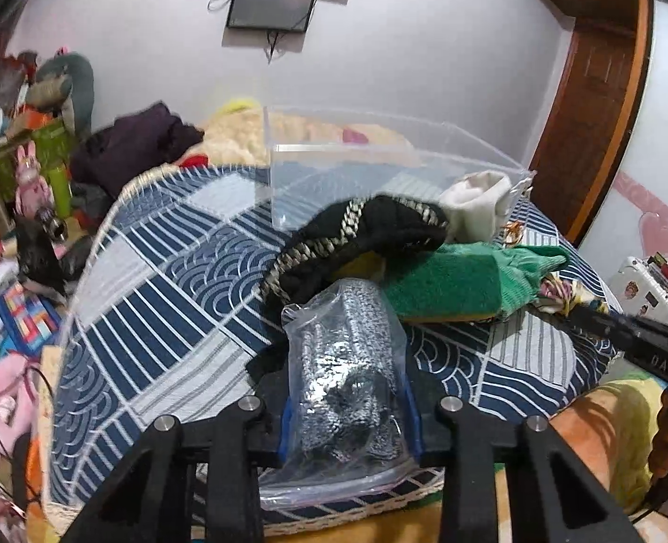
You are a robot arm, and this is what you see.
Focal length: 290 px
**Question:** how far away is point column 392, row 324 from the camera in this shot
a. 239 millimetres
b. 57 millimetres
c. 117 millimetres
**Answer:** c

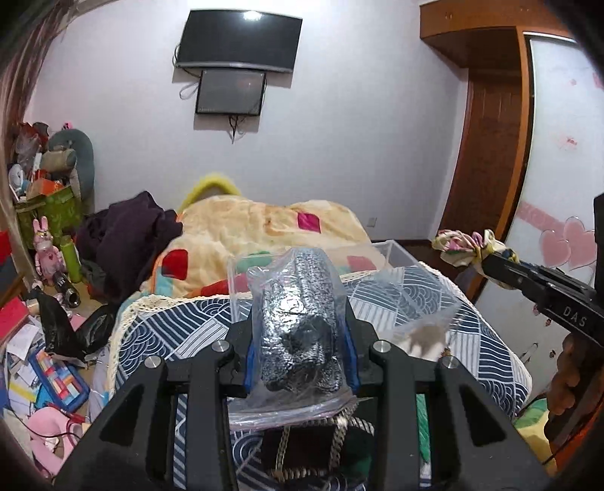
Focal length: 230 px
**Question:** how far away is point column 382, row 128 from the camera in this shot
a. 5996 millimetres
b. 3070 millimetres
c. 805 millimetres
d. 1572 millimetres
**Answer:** d

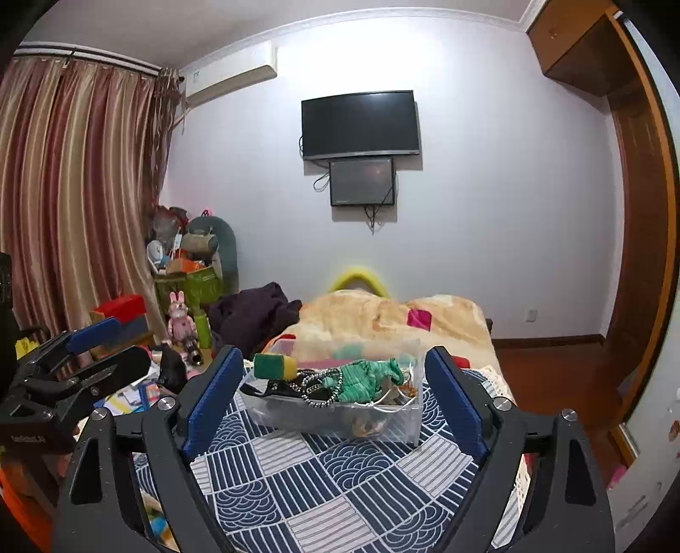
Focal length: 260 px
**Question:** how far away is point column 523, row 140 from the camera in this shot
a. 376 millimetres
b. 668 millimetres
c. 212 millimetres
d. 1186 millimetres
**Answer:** d

